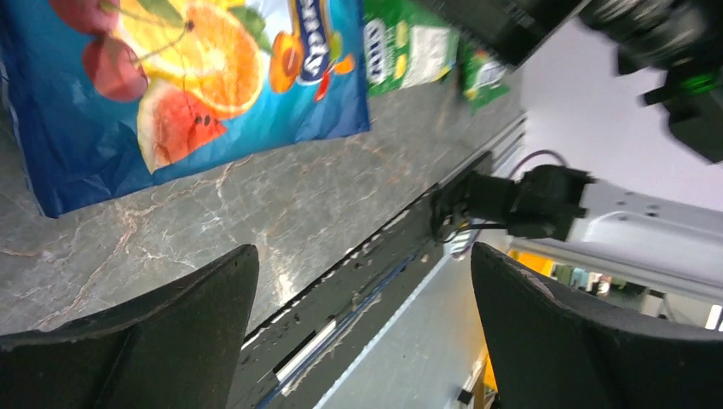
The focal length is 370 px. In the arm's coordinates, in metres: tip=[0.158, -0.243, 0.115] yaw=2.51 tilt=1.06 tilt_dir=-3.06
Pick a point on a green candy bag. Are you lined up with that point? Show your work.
Green candy bag: pixel (410, 40)
Spot straight below the gripper: (214, 209)
Offset right in the picture ≈ 0.162 m
Offset up in the picture ≈ 0.105 m
Picture right, in the arm's axes = (cos(yaw), sin(yaw)) = (cos(2.51), sin(2.51)) = (-0.807, 0.590)
Picture up, in the arm's axes = (-sin(yaw), cos(yaw)) = (-0.590, -0.807)
Move = offset right * picture right + offset up * picture up = 0.162 * (-0.807, 0.590) + 0.105 * (-0.590, -0.807) = (-0.193, 0.011) m
New position = tip + move = (0.158, -0.243) + (-0.193, 0.011) = (-0.035, -0.232) m
Length of the move = sqrt((-0.193)^2 + 0.011^2) = 0.193 m
Lined up (within 0.02 m)? 0.193 >= 0.02, so no
